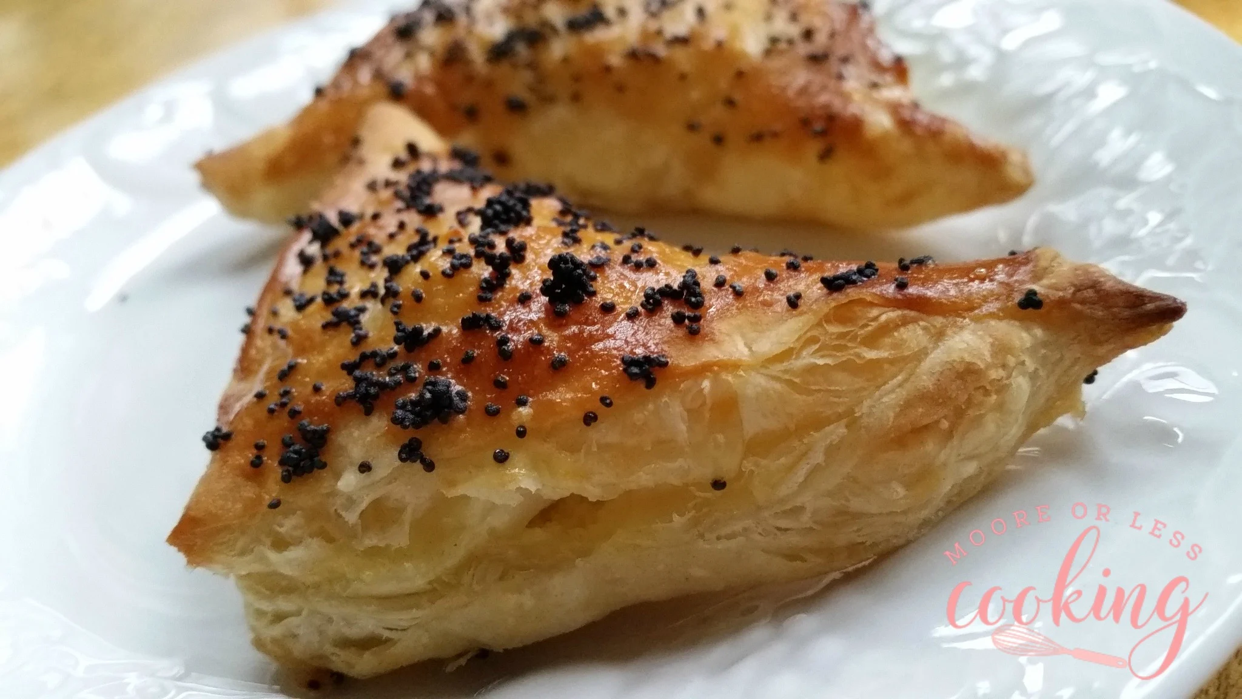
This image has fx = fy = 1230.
In this image, which is closer: pixel (424, 283) or pixel (1213, 479)?

Pixel (1213, 479)

Need depth of the golden brown pastry at pixel (601, 413) from the camera. (in cm)

10.4 cm

Straight-line distance, the golden brown pastry at pixel (601, 413) to pixel (424, 283) in cm?

2.5 cm

I'd like the distance from the camera to pixel (434, 341). (in cm)

11.2 cm

